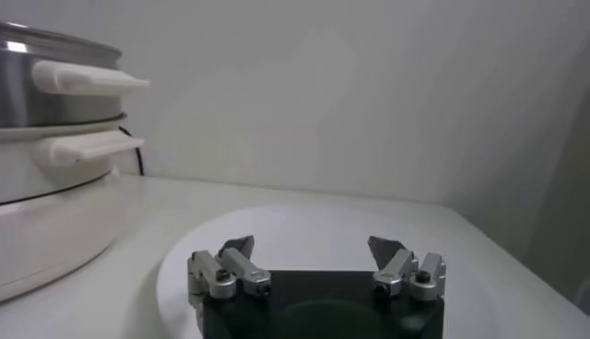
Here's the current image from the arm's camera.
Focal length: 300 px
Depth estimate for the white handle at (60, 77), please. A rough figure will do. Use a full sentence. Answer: Measured from the camera, the white handle at (60, 77) is 23 cm away.
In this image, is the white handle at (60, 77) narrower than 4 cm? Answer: yes
